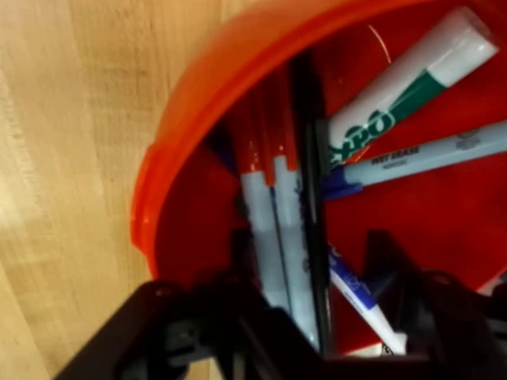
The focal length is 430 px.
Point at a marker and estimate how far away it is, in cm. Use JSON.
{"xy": [456, 48], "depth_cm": 11.2}
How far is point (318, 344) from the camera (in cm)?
15.0
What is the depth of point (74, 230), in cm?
20.7
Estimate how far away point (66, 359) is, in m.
0.267
